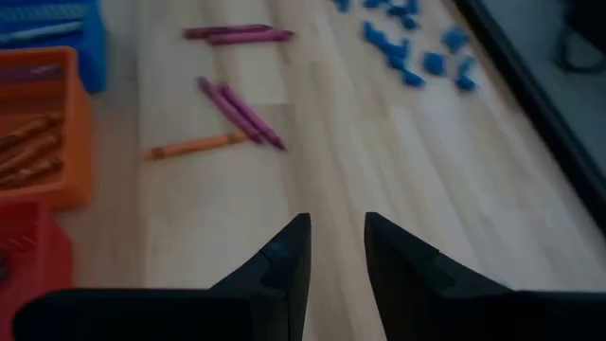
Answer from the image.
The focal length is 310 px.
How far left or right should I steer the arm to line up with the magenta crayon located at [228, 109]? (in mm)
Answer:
82mm to the left
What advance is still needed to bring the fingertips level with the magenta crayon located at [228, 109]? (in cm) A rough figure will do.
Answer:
19cm
